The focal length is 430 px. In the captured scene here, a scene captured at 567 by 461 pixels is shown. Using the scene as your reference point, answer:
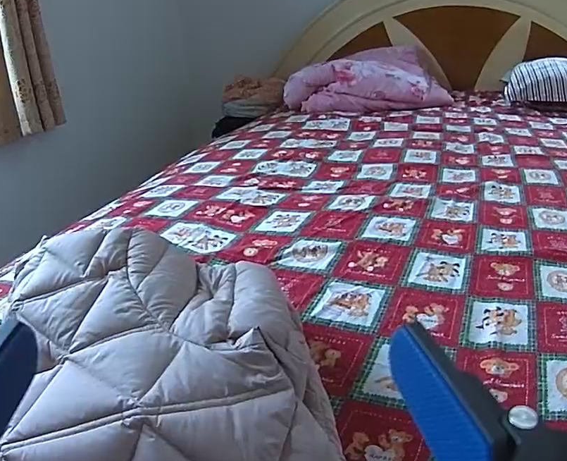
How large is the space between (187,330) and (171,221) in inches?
19.23

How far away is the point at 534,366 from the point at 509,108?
3.929 ft

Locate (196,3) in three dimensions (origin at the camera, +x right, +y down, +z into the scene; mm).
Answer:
(-411, -1159, 1969)

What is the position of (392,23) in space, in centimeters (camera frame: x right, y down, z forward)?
(47.9, -83.4, 160.8)

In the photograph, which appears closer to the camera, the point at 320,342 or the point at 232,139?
the point at 320,342

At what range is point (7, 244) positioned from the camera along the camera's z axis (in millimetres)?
1369

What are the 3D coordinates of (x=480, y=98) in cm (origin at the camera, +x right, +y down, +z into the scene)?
(75.0, -47.1, 144.8)

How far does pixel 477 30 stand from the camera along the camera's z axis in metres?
1.475

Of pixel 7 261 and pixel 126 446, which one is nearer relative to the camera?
pixel 126 446

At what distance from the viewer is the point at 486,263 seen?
0.532m

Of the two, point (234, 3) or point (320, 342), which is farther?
point (234, 3)

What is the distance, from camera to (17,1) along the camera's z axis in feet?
3.737

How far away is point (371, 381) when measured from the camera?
0.384m

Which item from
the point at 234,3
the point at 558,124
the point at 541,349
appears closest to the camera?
the point at 541,349

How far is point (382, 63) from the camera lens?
57.60 inches

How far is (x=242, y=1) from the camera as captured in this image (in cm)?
187.8

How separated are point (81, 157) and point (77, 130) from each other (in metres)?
0.117

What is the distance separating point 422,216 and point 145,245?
0.467 meters

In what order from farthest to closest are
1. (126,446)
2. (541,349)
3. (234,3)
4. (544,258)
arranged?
(234,3) → (544,258) → (541,349) → (126,446)

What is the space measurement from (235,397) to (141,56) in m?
1.968

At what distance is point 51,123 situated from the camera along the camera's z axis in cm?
135.1

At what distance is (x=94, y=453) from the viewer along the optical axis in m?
0.207

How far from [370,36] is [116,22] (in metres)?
1.127
